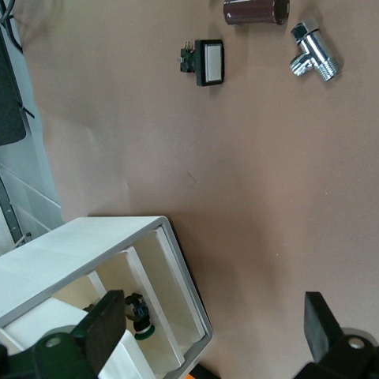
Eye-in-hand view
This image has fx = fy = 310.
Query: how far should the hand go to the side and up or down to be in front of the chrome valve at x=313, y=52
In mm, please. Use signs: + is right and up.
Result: [+85, +182]
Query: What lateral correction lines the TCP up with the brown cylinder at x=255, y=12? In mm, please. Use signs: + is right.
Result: +31
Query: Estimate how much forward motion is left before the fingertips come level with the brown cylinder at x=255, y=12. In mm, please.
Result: 151
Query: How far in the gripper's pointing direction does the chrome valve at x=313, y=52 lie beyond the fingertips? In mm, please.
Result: 136
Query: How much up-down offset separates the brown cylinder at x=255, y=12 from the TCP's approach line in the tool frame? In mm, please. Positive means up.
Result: +225
